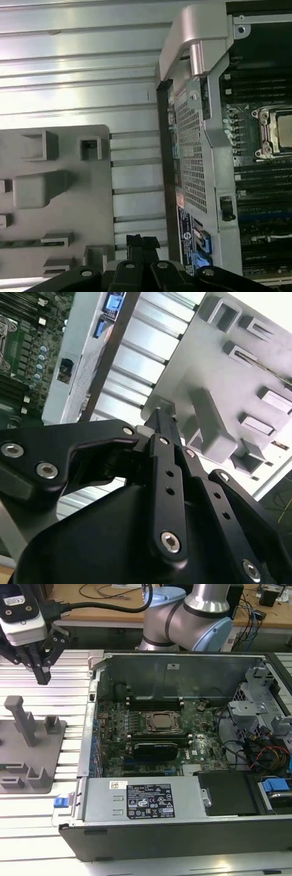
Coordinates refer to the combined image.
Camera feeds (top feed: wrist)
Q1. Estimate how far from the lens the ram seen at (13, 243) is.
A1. 340 mm.

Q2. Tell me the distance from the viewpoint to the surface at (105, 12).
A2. 381 mm.

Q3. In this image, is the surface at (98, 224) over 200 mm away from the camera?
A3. Yes.

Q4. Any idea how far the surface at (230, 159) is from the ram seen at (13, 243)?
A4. 302 mm.

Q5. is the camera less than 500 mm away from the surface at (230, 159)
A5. Yes.

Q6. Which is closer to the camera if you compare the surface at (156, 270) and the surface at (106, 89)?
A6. The surface at (156, 270).

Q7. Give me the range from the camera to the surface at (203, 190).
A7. 245 mm.

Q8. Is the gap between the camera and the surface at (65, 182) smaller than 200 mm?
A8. No.

